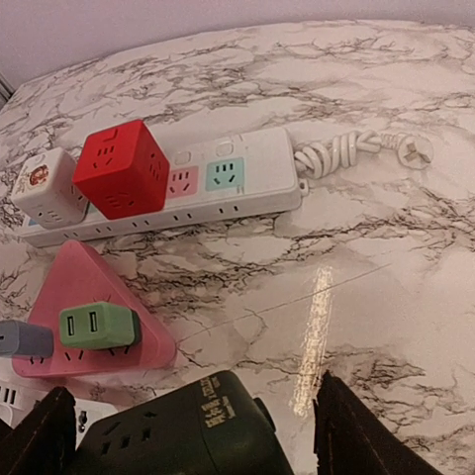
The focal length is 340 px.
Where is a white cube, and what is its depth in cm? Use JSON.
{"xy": [47, 195], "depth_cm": 28.7}
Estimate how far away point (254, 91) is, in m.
0.388
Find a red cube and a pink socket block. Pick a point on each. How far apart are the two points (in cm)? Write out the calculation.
Red cube: pixel (121, 173), depth ~ 25.6 cm
Pink socket block: pixel (81, 279), depth ~ 27.1 cm
Offset in the image plane ~ 9.1 cm
Depth offset = 27.1 - 25.6 = 1.5 cm
Total distance = sqrt(offset in the image plane**2 + depth offset**2) = sqrt(9.1**2 + 1.5**2) = 9.2 cm
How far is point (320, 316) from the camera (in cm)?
23.1
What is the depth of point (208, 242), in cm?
29.9
